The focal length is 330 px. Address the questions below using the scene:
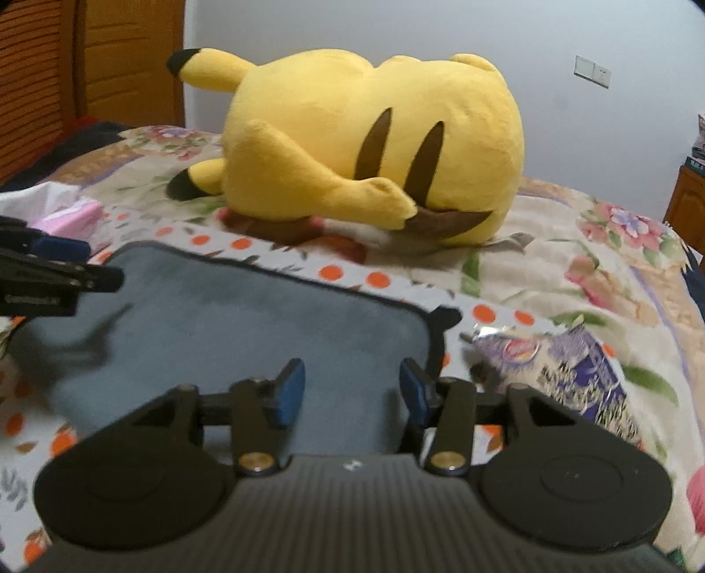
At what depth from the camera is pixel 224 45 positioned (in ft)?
4.02

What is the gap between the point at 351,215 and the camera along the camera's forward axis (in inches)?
12.47

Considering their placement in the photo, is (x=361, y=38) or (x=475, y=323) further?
(x=361, y=38)

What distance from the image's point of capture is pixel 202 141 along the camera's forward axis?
2.203 feet

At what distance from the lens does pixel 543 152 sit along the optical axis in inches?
44.58

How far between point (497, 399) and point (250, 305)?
0.19m

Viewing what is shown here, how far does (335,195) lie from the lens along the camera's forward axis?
11.79 inches

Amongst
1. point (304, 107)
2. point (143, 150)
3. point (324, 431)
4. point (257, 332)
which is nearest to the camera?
point (324, 431)

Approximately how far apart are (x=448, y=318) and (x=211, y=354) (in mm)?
177

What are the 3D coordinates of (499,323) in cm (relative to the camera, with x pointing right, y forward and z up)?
(12.2, 25.6, -2.9)

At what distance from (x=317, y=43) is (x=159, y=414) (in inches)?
61.20

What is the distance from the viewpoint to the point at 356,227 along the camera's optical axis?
0.39 meters

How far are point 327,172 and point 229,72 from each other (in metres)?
0.24

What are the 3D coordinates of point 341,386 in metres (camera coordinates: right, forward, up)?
(-0.007, 0.181, -0.056)

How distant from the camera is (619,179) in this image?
1.04 m

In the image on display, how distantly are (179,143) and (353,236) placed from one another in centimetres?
56.7

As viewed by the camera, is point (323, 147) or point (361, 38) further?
point (361, 38)

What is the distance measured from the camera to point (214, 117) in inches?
58.77

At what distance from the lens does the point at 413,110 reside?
0.980 ft

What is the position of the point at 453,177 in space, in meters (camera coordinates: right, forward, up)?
(0.098, 0.303, 0.111)

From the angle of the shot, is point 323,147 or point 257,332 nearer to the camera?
point 257,332

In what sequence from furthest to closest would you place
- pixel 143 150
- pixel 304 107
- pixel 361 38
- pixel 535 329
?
pixel 361 38, pixel 143 150, pixel 304 107, pixel 535 329

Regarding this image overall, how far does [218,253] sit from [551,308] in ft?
1.14
